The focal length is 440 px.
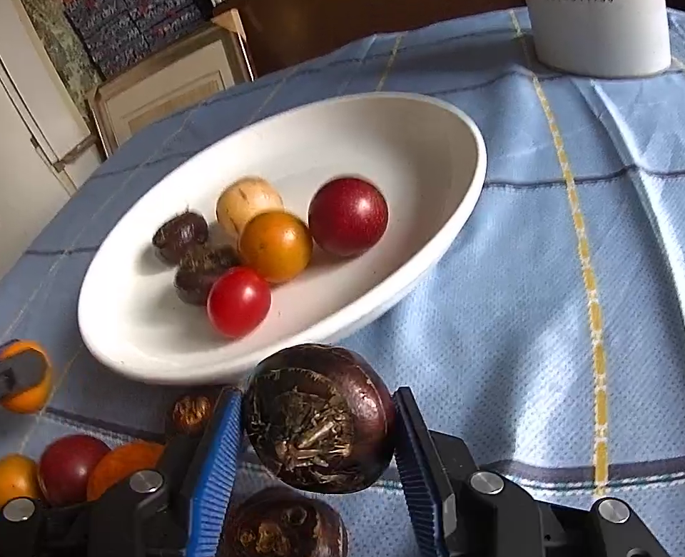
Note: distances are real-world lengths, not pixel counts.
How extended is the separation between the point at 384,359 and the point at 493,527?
115 millimetres

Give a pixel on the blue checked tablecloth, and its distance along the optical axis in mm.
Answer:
(672, 266), 155 mm

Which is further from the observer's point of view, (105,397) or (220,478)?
(105,397)

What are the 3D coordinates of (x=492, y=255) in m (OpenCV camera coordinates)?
(0.072, -0.011, 0.203)

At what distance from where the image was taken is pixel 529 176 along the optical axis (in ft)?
0.774

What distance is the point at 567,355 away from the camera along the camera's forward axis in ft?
0.492

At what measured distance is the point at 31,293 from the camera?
1.236 feet

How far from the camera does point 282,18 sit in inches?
41.79

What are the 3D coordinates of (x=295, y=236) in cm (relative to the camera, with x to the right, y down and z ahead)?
(-2.2, -2.0, 20.8)

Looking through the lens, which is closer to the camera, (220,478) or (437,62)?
(220,478)

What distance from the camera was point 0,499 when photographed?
0.152 meters

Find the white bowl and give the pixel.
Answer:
[429, 136]

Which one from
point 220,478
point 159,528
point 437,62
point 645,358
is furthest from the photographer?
point 437,62

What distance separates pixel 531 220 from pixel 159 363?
197 mm

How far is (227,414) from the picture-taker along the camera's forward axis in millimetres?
103

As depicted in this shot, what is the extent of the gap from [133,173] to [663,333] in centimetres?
56.2

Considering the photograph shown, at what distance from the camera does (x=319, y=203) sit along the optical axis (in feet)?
0.676

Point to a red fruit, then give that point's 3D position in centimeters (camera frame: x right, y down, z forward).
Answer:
(73, 469), at (-11.4, 8.1, 14.9)

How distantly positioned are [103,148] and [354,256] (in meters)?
1.574

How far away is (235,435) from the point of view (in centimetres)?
10.8

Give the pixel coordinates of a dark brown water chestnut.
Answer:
(319, 428)
